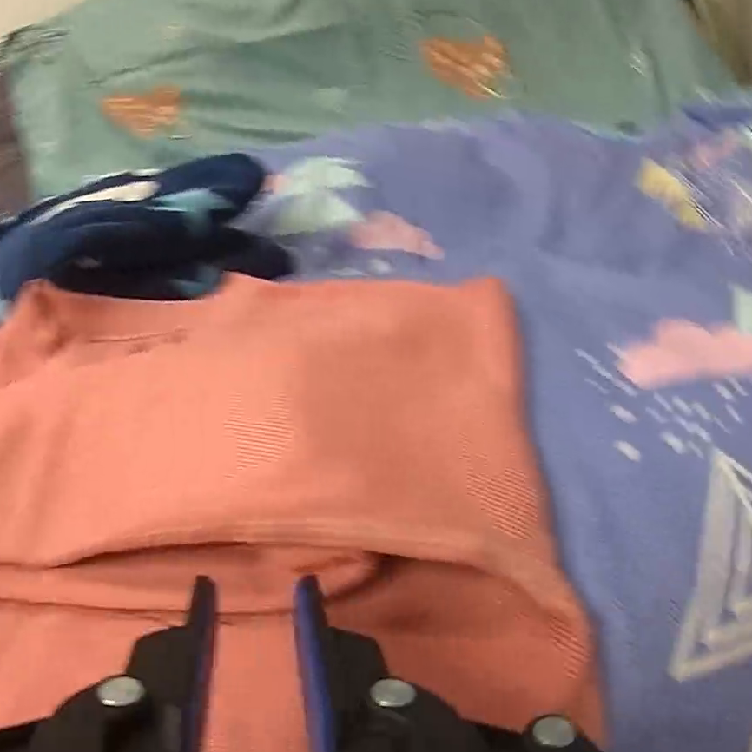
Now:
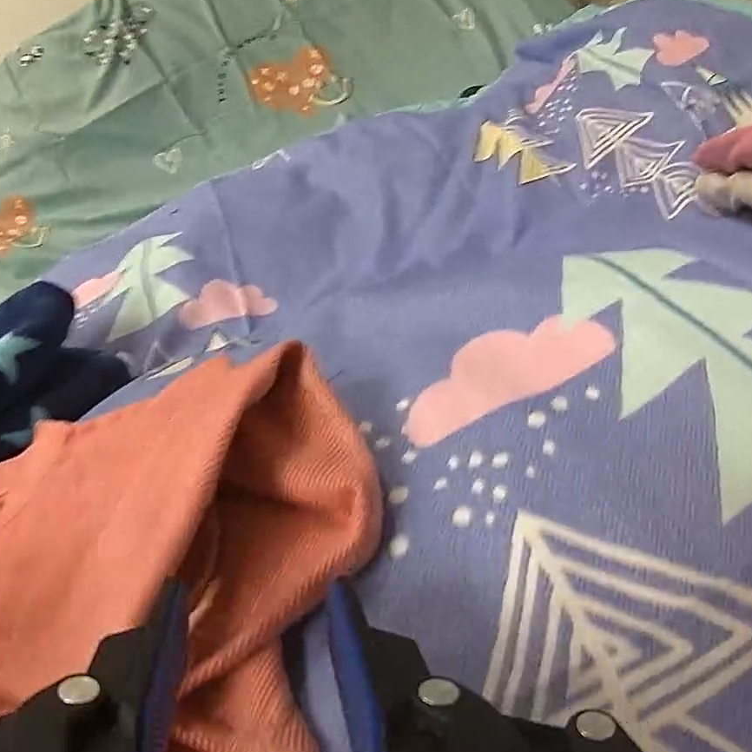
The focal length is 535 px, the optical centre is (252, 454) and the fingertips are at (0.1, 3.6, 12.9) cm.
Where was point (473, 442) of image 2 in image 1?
[677, 392]
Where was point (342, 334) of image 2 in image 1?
[545, 284]
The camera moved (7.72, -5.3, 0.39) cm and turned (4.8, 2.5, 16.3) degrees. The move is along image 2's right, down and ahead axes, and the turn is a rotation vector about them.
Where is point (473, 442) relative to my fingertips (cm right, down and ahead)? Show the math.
Match in image 1: (677, 392)
Lens distortion: too large to triangulate
Depth by eye ≈ 16.9 cm
Right of the camera ≈ 7.4 cm
Down from the camera ≈ -0.4 cm
From the fingertips = (right, down, depth) − fingertips = (7.4, -0.4, 16.9) − (0.1, 3.6, 12.9) = (7.3, -4.0, 4.0) cm
Between the fingers? no
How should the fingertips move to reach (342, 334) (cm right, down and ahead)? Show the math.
Match in image 1: (545, 284)
Lens distortion: too large to triangulate
Depth by eye ≈ 25.2 cm
Right of the camera ≈ 4.4 cm
Down from the camera ≈ -5.8 cm
From the fingertips = (right, down, depth) − fingertips = (4.4, -5.8, 25.2) − (0.1, 3.6, 12.9) = (4.3, -9.4, 12.3) cm
Between the fingers? no
